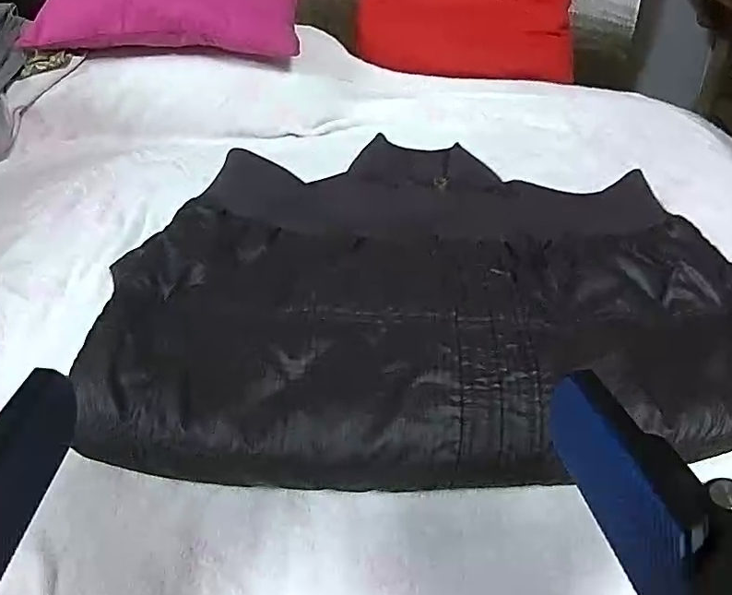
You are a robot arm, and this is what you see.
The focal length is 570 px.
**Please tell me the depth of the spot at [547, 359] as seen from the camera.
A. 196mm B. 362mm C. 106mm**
B

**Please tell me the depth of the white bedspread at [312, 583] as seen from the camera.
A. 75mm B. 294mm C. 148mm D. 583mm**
B

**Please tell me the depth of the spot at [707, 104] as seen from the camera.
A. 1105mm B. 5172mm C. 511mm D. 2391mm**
A

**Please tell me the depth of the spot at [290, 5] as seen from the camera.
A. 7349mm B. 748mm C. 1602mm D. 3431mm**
B

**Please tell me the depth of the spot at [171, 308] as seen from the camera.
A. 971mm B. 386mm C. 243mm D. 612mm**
B

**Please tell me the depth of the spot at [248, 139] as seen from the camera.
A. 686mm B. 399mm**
A

